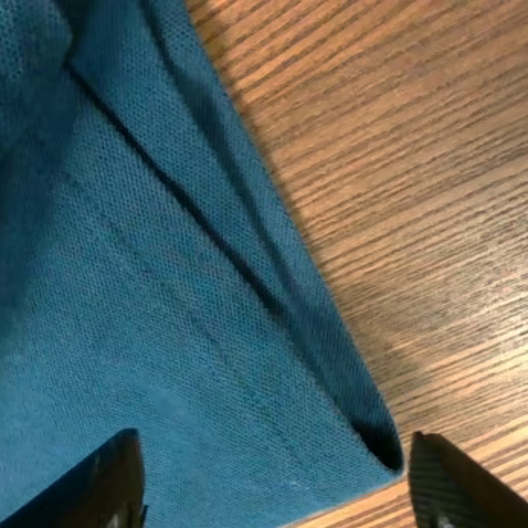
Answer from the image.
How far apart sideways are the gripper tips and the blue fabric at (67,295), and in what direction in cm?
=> left by 6.1 centimetres
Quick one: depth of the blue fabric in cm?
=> 13.5 centimetres
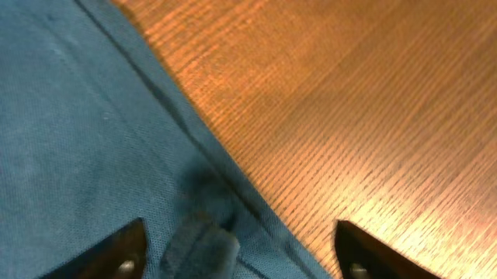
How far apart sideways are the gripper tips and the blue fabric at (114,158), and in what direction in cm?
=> left by 6.1 centimetres
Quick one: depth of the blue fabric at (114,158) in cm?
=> 11.6 centimetres
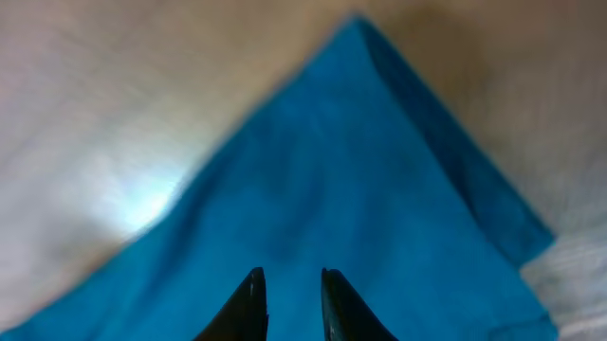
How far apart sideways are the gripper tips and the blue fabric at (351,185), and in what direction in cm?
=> right by 2.6 centimetres
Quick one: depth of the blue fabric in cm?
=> 16.2 centimetres
